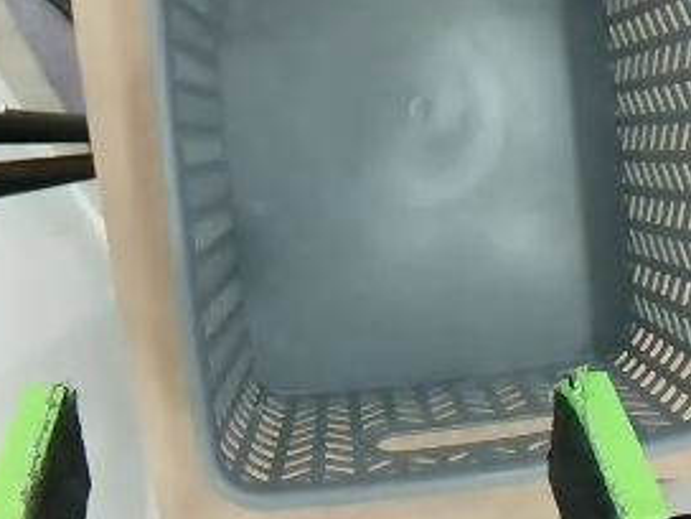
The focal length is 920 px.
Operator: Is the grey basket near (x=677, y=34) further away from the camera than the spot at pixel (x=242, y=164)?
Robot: No
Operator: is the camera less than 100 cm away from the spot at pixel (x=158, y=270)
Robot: Yes
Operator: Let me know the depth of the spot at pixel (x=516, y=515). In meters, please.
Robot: Depth: 0.496 m.
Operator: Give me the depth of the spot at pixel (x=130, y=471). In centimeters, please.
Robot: Roughly 119.2 cm from the viewpoint.
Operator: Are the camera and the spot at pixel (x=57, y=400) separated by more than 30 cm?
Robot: No
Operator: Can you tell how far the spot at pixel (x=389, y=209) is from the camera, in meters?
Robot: I'd say 0.469 m.
